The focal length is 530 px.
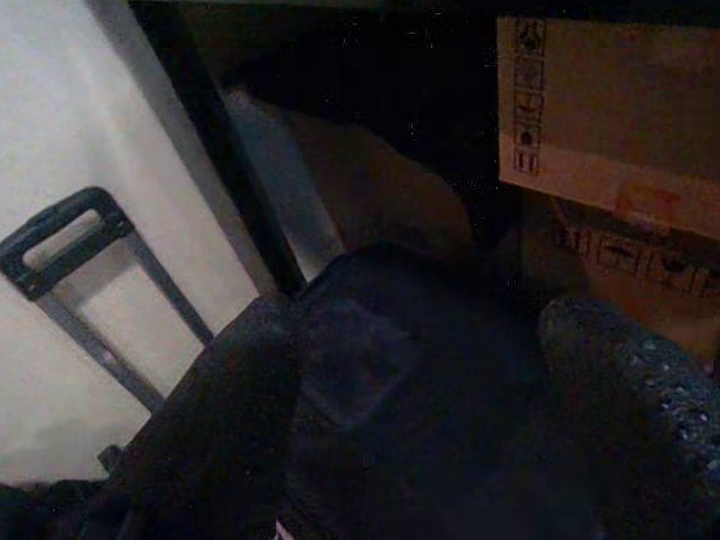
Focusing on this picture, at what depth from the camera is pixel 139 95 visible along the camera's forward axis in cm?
68.4

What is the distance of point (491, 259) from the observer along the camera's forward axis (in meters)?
0.65

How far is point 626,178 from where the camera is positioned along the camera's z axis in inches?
15.77

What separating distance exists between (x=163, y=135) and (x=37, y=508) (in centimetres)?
46.9

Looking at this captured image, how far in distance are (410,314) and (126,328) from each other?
1.342 ft

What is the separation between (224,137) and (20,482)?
542 millimetres

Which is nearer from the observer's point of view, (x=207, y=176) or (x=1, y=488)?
(x=1, y=488)

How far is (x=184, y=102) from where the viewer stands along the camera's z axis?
617mm

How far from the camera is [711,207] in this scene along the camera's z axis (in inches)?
14.51

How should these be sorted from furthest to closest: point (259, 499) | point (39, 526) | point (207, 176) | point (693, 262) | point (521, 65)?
point (207, 176), point (39, 526), point (693, 262), point (521, 65), point (259, 499)

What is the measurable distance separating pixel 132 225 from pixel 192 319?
183 mm

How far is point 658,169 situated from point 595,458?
0.36 meters

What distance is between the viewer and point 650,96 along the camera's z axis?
1.138ft

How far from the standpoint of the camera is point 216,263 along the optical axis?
2.807ft

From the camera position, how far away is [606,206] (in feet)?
1.41

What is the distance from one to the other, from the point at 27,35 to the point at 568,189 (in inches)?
22.56

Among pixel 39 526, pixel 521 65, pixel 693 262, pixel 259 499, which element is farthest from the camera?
pixel 39 526

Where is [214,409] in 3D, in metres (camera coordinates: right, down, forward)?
(-0.019, 0.019, 0.071)

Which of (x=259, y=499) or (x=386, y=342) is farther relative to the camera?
(x=386, y=342)

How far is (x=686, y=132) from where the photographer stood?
0.34 metres

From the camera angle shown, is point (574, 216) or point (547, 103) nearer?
point (547, 103)

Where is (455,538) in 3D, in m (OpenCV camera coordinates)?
(0.085, 0.241, 0.470)

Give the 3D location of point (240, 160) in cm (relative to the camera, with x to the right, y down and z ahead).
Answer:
(-15.9, -14.6, 71.7)
